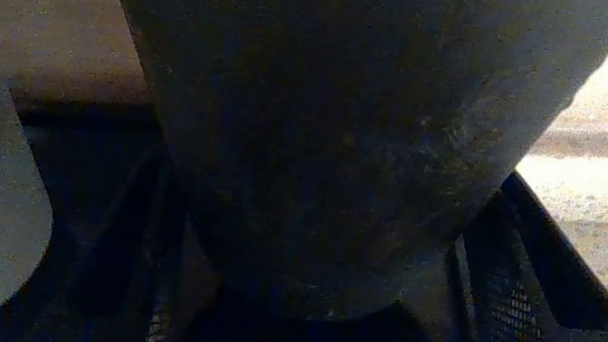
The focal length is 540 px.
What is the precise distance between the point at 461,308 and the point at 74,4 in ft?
0.50

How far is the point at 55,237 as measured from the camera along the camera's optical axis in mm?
154

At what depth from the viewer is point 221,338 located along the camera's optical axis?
0.14 m

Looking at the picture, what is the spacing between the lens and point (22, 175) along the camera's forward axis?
0.431ft

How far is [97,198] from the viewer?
0.17 m

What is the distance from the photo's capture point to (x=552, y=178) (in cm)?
22.9

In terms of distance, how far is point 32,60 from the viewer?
0.18m

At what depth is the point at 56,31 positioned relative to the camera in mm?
178

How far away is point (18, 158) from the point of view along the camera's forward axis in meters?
0.13

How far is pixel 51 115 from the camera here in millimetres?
190

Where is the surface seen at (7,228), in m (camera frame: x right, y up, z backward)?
(-0.075, -0.015, -0.131)

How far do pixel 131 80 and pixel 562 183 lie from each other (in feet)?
0.59

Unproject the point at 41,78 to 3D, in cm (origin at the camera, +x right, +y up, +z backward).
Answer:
(-9.6, 3.4, -19.1)

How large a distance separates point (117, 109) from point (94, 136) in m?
0.02

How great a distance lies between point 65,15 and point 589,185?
0.22 meters

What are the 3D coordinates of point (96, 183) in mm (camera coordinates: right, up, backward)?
(-67, -4, -168)
